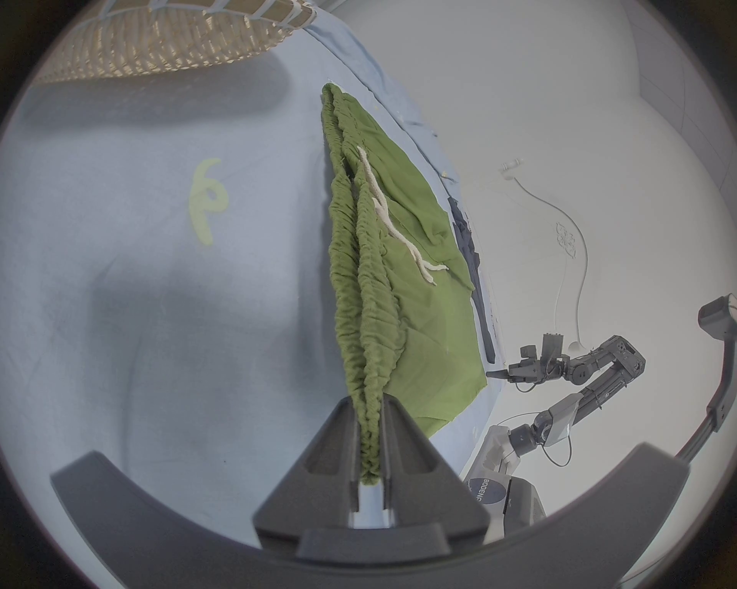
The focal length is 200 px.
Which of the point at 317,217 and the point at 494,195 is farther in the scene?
the point at 494,195

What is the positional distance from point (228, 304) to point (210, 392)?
1.55 inches

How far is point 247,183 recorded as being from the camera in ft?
0.323

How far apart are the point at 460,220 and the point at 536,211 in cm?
70.4

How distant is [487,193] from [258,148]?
5.058ft

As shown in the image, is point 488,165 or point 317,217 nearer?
point 317,217

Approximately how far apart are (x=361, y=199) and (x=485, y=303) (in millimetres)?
915

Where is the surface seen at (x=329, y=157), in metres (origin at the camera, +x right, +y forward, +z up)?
(-0.037, 0.167, 0.132)

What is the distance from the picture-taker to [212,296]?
0.074 metres

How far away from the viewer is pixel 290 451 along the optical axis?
80mm

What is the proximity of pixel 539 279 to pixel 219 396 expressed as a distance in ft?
4.211

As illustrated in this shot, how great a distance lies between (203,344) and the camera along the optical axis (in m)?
0.066

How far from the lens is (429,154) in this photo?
66.7 cm

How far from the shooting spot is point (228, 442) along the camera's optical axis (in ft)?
0.198

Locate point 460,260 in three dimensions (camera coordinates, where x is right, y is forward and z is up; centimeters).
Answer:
(19.1, 38.8, 7.2)

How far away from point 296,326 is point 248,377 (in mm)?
37

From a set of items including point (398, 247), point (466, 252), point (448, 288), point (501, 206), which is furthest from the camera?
point (501, 206)

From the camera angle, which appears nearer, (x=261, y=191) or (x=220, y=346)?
(x=220, y=346)

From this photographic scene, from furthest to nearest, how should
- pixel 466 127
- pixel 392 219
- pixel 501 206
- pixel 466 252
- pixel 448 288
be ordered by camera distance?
pixel 466 127, pixel 501 206, pixel 466 252, pixel 448 288, pixel 392 219

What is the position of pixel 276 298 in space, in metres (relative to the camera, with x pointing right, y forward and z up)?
(-0.049, 0.101, -0.002)

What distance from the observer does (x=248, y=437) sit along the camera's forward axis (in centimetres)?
6.8

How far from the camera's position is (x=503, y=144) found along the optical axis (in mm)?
1151

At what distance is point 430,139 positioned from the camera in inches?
25.39
